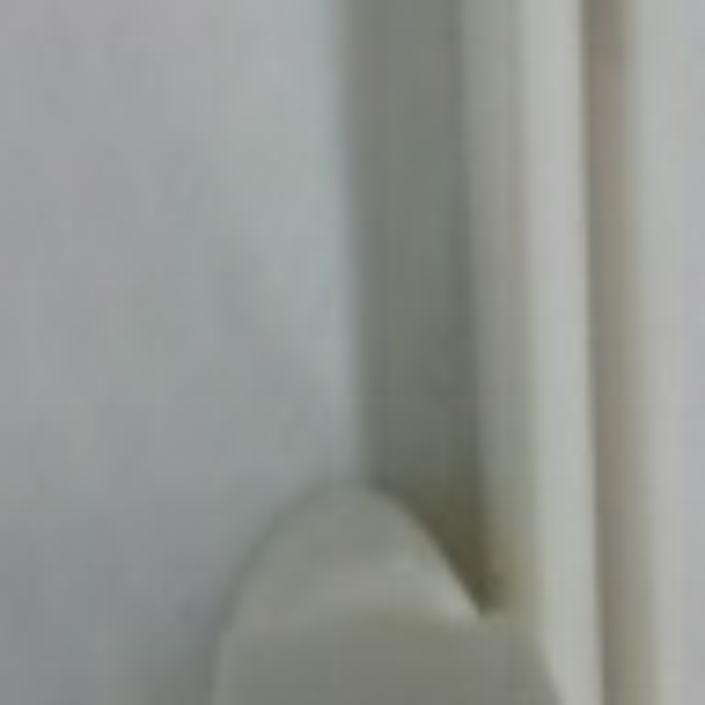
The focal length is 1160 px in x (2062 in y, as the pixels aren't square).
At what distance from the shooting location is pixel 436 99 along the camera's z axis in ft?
0.471

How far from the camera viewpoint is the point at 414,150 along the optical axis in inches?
5.66

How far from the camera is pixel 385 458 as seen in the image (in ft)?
0.478

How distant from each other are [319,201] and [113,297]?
0.026 meters

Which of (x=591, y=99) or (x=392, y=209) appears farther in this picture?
(x=392, y=209)

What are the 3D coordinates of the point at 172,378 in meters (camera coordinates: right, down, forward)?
(-0.022, 0.002, 0.141)

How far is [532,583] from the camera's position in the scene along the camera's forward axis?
12.6 centimetres

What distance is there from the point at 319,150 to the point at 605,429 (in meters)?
0.041

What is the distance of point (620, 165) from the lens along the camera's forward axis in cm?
12.0

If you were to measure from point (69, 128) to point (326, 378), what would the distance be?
35 millimetres

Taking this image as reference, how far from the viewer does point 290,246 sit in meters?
0.142

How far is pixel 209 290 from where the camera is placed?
0.462 feet

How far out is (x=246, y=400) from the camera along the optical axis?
0.467 feet

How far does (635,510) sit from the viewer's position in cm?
12.3

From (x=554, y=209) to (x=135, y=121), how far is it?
5.0 centimetres

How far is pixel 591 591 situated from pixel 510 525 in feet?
0.049

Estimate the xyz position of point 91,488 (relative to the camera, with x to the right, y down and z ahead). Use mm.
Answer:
(-32, 9, 140)

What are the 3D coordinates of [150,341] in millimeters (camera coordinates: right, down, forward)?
(-24, -1, 140)

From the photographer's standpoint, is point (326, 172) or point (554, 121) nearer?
point (554, 121)

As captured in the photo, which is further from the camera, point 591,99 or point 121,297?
point 121,297

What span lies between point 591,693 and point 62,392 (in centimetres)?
6.5
